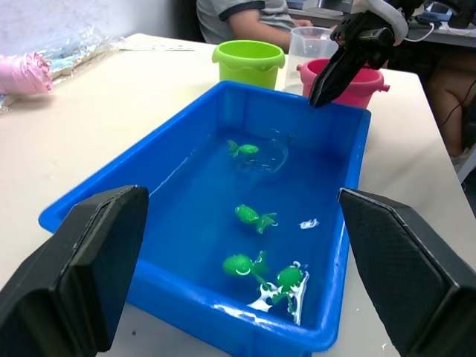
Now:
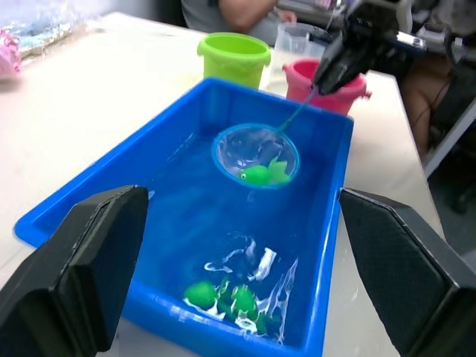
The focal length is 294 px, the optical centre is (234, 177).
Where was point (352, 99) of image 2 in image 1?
[370, 93]
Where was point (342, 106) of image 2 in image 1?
[360, 100]
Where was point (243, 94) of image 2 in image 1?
[257, 94]
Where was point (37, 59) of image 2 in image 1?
[66, 78]
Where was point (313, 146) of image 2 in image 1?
[330, 141]
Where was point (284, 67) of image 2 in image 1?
[298, 67]
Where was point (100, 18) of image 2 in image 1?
[124, 39]
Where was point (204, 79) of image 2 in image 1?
[219, 83]
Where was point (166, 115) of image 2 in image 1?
[181, 116]
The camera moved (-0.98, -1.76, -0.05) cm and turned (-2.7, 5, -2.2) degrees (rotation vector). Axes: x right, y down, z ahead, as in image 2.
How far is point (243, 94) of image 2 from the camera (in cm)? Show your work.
In image 1: (257, 94)
Lens distortion: small
With the camera's turn undone = (257, 94) rotated by (2.7, -5, 2.2) degrees = (235, 80)
Parallax in y = 80 − 94 = -14 px
Pixels from centre = 80 − 177 = -97 px
Depth = (focal length × move down − pixels from centre × move ahead) / parallax = (294 × (-1.76) − (-97) × (-0.05)) / (-14) = (-517.44 − 4.85) / (-14) = -522.29 / (-14) = 37.3 cm
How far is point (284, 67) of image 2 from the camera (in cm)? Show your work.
In image 1: (298, 67)
Lens distortion: small
With the camera's turn undone = (298, 67) rotated by (2.7, -5, 2.2) degrees = (277, 55)
Parallax in y = 55 − 67 = -12 px
Pixels from centre = 55 − 177 = -122 px
Depth = (focal length × move down − pixels from centre × move ahead) / parallax = (294 × (-1.76) − (-122) × (-0.05)) / (-12) = (-517.44 − 6.1) / (-12) = -523.54 / (-12) = 43.6 cm
